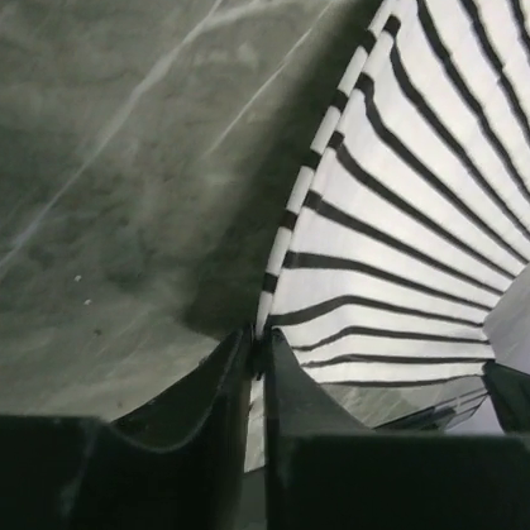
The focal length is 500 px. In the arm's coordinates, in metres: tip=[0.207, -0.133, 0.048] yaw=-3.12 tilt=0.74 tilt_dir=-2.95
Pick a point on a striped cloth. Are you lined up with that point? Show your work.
Striped cloth: pixel (491, 87)
Spot straight below the gripper: (183, 267)
Gap right in the image ≈ 0.166 m
Gap up in the image ≈ 0.021 m
Image right, in the arm's axes = (cos(yaw), sin(yaw)) = (cos(-3.12), sin(-3.12)) = (-1.000, -0.022)
Image up, in the arm's axes = (-sin(yaw), cos(yaw)) = (0.022, -1.000)
Move = gap right * image right + gap up * image up = 0.166 * (-1.000, -0.022) + 0.021 * (0.022, -1.000) = (-0.166, -0.025) m
Goal = tip + move = (0.207, -0.133) + (-0.166, -0.025) = (0.041, -0.158) m
Distance to move = sqrt((-0.166)^2 + (-0.025)^2) = 0.168 m
Lined up (within 0.02 m)? 0.168 >= 0.02, so no
